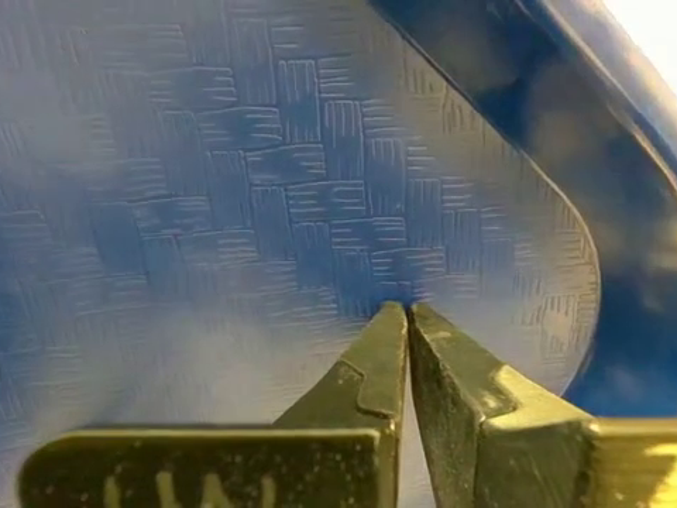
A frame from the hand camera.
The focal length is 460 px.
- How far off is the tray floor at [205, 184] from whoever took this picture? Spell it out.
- four inches
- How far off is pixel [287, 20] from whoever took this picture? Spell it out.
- four inches
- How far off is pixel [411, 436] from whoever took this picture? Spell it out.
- five inches
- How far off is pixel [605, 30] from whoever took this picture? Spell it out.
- four inches
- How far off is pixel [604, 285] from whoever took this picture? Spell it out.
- five inches
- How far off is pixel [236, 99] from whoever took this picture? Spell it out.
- four inches
